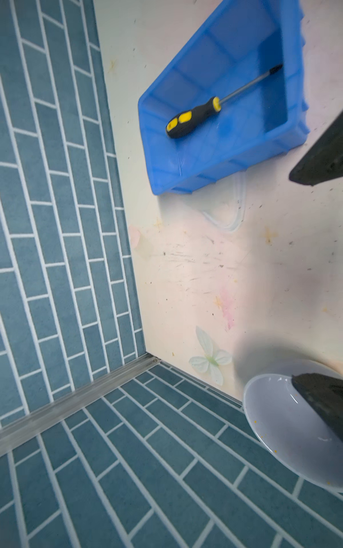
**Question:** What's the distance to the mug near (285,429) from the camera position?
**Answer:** ~9.8 inches

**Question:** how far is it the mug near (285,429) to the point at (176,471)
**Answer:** ~7.1 inches

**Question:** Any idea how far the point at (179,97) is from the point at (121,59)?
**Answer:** ~8.4 inches

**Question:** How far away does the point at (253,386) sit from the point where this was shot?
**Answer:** ~9.4 inches

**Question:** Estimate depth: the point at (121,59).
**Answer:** ~14.4 inches

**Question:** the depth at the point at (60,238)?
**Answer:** ~16.4 inches

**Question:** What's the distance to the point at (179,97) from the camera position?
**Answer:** ~10.7 inches

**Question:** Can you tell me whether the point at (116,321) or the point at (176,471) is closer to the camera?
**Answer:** the point at (176,471)

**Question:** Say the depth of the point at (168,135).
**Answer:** ~11.8 inches

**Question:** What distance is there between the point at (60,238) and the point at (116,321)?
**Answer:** ~9.8 inches

